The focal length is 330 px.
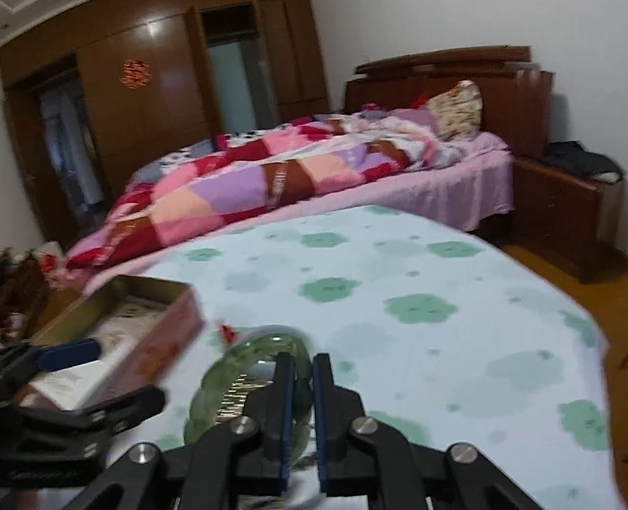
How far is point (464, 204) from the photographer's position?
1281 millimetres

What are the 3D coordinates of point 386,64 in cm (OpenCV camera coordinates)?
(59.2, -153.7, 222.2)

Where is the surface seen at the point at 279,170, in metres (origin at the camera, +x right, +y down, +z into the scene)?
(-0.120, -0.300, 1.113)

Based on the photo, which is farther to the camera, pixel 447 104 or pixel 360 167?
pixel 447 104

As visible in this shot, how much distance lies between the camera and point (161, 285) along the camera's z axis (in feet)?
1.16

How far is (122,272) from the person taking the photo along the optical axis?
856mm

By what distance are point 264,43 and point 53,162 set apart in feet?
9.47

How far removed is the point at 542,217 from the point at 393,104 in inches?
55.28

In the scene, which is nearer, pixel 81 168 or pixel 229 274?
pixel 229 274

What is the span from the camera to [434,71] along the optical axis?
180.8 centimetres

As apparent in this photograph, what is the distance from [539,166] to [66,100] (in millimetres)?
4997

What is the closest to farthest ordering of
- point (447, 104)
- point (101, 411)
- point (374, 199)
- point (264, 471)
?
point (264, 471)
point (101, 411)
point (374, 199)
point (447, 104)

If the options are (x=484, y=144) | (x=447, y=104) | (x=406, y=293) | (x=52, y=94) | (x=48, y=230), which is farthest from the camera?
(x=52, y=94)

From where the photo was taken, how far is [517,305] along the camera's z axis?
266mm

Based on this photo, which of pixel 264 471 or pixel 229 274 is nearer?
pixel 264 471

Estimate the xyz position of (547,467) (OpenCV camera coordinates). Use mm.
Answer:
(148, 126, 127)

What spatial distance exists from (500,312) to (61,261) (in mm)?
3310

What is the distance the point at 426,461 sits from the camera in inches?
2.54

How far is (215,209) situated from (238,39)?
356.5 centimetres

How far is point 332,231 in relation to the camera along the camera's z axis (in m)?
0.48

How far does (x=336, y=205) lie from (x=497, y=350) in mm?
896

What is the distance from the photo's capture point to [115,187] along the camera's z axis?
288.6cm

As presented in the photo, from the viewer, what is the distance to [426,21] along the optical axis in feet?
5.87
